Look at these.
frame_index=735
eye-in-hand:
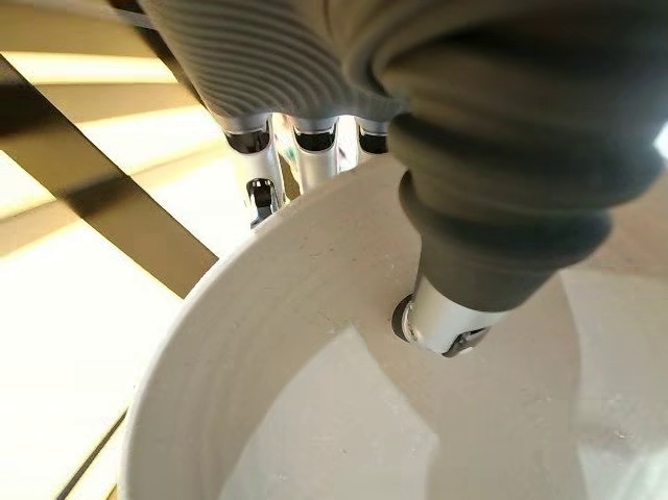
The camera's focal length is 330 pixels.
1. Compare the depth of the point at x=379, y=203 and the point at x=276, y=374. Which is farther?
the point at x=276, y=374
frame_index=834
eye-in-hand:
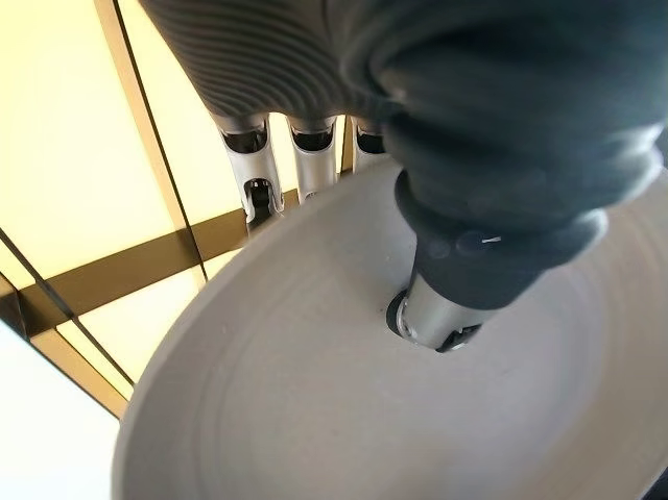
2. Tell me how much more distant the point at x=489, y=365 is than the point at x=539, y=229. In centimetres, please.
8.2 cm
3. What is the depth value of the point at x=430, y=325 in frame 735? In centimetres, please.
9.1 cm
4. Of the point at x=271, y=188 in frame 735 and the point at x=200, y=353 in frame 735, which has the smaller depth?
the point at x=200, y=353 in frame 735
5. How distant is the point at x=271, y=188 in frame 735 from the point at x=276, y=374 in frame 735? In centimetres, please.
7.7 cm
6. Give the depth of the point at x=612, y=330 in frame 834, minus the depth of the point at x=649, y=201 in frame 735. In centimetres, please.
3.8 cm
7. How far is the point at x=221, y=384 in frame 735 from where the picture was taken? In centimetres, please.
11.1 cm
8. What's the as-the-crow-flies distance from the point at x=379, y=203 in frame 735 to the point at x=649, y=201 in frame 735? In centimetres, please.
9.3 cm
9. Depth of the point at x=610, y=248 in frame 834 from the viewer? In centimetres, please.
13.6 cm
